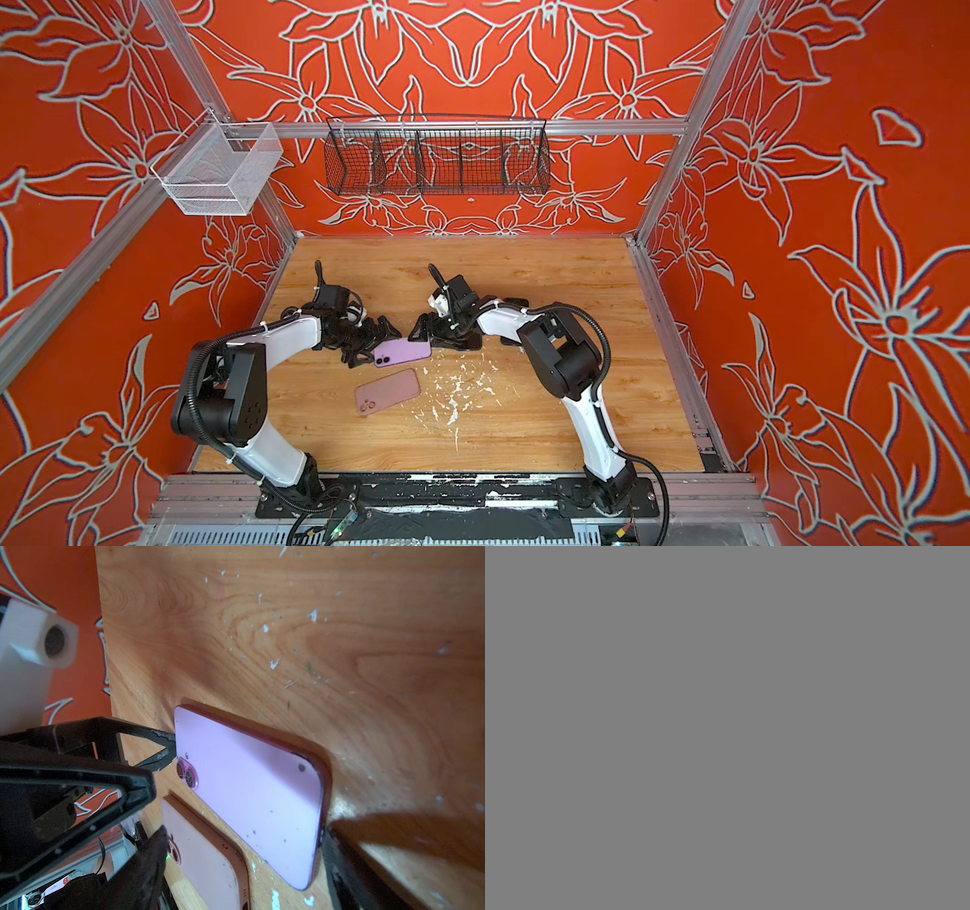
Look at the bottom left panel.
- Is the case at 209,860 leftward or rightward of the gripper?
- left
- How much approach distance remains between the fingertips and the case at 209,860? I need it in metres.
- about 0.045 m
